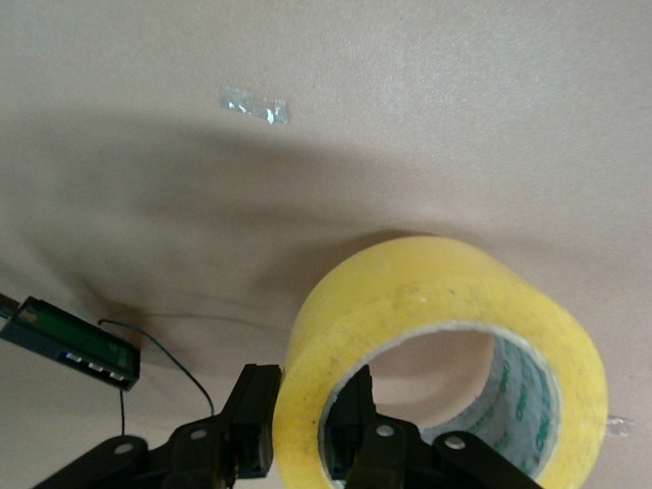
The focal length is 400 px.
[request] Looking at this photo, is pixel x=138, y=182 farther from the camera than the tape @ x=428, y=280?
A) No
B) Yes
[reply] B
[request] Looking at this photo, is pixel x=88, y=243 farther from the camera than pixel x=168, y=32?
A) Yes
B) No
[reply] A
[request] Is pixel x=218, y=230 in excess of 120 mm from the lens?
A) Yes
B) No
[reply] A
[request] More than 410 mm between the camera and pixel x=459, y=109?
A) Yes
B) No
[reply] B
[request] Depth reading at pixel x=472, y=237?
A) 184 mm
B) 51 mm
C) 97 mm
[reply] A
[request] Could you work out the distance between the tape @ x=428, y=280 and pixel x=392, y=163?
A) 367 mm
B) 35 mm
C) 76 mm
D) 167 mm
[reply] C
